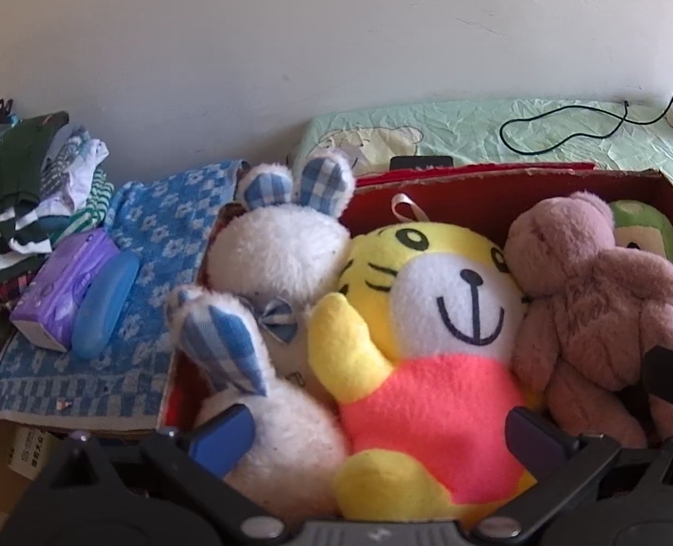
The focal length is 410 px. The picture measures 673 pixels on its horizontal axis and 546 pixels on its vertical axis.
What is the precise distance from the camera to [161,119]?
1.944 feet

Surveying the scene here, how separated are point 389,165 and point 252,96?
0.896 ft

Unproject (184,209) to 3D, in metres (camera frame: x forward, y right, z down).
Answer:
(0.511, -0.201, -0.086)

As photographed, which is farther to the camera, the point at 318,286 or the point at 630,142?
the point at 630,142

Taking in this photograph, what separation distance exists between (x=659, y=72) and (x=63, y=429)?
3.211 ft

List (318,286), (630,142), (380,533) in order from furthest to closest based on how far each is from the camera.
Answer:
(630,142) > (318,286) > (380,533)

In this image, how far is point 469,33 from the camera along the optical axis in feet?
1.634

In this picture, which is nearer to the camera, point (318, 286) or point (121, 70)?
point (318, 286)

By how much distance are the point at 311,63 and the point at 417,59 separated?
15.2 centimetres

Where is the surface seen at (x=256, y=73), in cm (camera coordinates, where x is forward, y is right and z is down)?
(55.1, -12.4, -29.7)

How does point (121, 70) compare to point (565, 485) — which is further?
point (121, 70)

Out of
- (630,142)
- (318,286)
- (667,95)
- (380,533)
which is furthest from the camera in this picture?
(667,95)

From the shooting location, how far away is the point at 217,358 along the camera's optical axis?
0.155 metres

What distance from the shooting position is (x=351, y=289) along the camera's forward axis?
0.655 ft

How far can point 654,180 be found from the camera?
0.201m

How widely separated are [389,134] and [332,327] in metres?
0.405

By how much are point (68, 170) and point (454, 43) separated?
549 millimetres

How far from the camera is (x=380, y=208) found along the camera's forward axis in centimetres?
23.8

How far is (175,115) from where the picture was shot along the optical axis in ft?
1.942

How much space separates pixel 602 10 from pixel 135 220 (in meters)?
0.757

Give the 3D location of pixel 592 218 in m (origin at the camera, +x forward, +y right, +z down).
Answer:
(0.184, 0.133, -0.032)

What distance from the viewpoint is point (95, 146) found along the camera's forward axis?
0.478 m

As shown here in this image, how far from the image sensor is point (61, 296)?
37.9 centimetres
